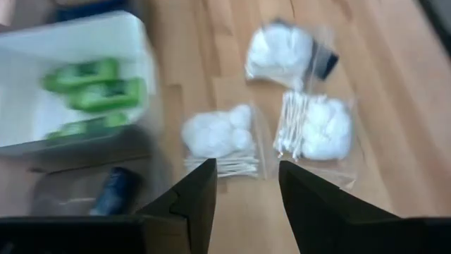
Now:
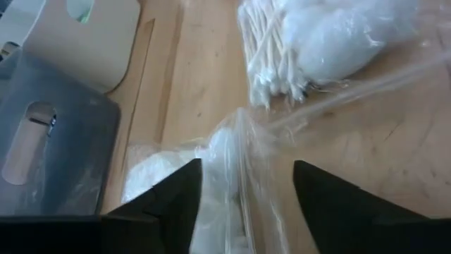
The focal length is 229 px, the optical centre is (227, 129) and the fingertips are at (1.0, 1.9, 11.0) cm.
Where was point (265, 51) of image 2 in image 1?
[288, 131]
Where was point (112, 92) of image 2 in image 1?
[160, 139]
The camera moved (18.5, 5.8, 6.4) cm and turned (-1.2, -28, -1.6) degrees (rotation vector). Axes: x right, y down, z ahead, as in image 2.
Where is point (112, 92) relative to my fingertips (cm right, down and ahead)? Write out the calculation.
In image 1: (160, 139)
Lens distortion: small
Corrected for the turn = (160, 139) rotated by (1.2, 28, 1.6) degrees = (274, 134)
Parallax in x = 274 − 112 = 162 px
Pixels from centre = 274 − 227 = 47 px
Depth = (focal length × move right − pixels from centre × move ahead) ÷ parallax = (229 × 18.5 − 47 × 6.4) ÷ 162 = (4236.5 − 300.8) ÷ 162 = 3935.7 ÷ 162 = 24.3 cm
Right of the camera = (x − centre x) × depth ÷ focal length = (112 − 227) × 24.3 ÷ 229 = -12.2 cm
Down from the camera = (y − centre y) × depth ÷ focal length = (92 − 129) × 24.3 ÷ 229 = -3.9 cm
From the fingertips = (right, down, depth) − fingertips = (-12.2, -3.9, 24.3) − (1.0, 1.9, 11.0) = (-13.2, -5.8, 13.3) cm
Would the fingertips close on that exact spot? no
